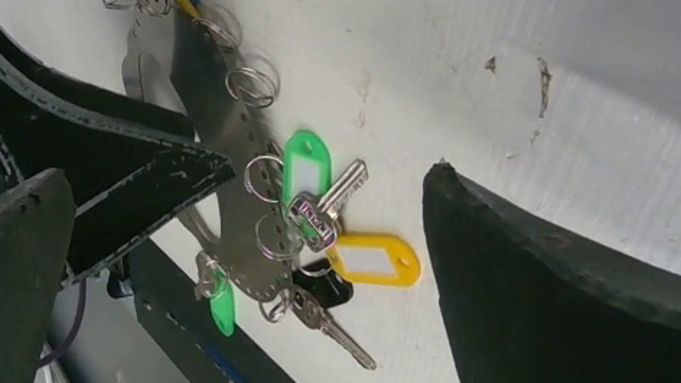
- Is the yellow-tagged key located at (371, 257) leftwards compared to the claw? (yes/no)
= no
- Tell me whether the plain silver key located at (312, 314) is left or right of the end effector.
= right
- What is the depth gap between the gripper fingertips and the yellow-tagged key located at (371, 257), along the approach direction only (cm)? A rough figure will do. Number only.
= 3
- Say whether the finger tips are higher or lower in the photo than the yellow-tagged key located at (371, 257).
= higher
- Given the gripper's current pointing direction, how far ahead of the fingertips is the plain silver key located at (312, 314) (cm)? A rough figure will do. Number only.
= 3
